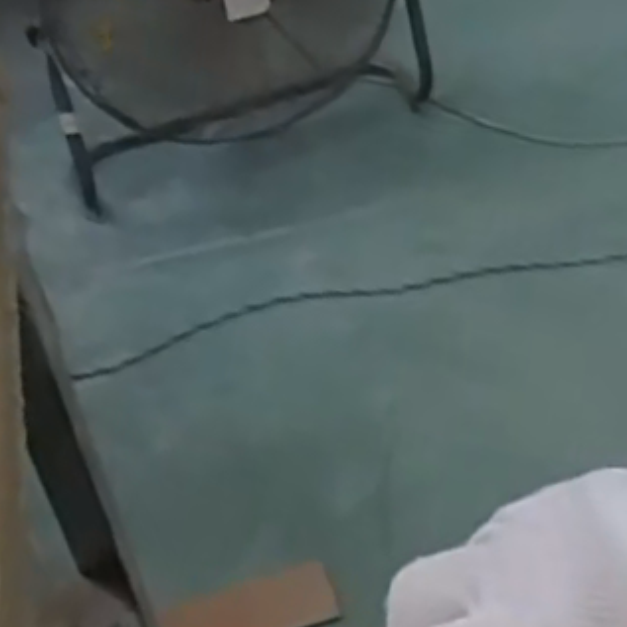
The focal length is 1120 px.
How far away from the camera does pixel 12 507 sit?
17.63 inches

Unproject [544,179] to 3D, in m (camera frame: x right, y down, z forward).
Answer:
(0.349, -0.203, 1.672)

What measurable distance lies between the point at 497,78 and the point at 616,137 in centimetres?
26.3

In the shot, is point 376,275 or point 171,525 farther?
point 376,275

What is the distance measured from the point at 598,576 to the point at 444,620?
0.045 metres

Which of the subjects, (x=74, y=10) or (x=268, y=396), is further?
(x=74, y=10)

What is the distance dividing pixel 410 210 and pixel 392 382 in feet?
1.064

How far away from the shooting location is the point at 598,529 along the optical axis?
1.040 feet

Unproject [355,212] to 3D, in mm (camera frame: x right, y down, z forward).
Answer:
(62, -151, 1666)

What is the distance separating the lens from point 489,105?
1.822 m

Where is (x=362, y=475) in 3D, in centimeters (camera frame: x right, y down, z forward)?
(6.1, 19.7, 138.4)

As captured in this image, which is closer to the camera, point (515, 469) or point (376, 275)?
point (515, 469)

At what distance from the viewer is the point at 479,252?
5.184ft

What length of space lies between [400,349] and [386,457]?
15.3 centimetres

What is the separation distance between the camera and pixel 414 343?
147.4cm

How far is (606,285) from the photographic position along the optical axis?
1.517m

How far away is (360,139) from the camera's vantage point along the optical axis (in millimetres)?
1791

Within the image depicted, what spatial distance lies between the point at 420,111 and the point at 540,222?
0.343 m

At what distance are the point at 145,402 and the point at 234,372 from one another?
0.119 m

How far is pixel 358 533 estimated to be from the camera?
4.424 ft

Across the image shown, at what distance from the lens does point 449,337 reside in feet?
4.858

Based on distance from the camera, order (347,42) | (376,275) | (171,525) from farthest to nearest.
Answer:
1. (347,42)
2. (376,275)
3. (171,525)

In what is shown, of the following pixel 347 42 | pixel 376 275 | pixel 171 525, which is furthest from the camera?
pixel 347 42
